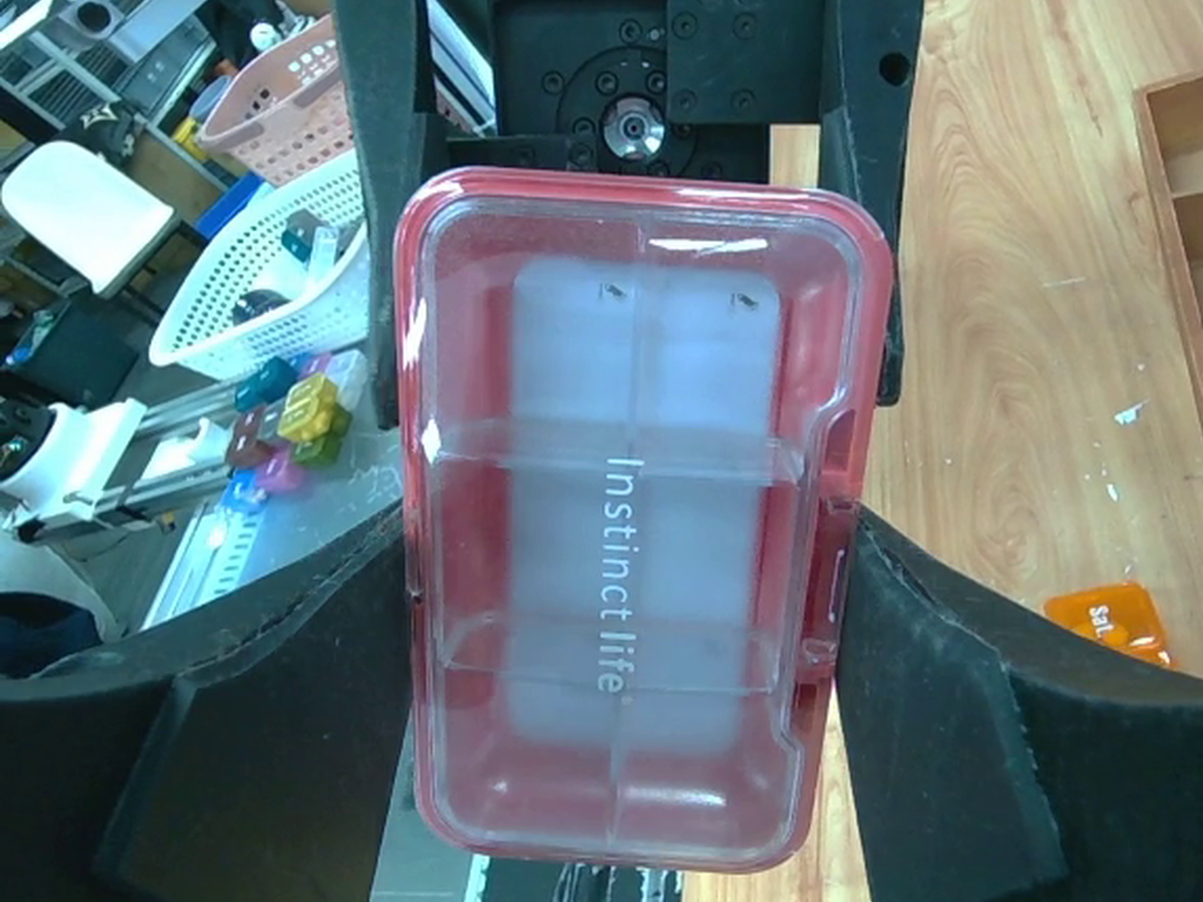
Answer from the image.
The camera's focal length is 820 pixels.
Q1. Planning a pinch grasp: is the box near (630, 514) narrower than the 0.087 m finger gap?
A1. Yes.

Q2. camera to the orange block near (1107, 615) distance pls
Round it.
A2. Approximately 33 cm.

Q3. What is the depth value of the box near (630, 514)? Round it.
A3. Approximately 12 cm.

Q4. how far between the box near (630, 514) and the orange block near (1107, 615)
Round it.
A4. Approximately 28 cm.

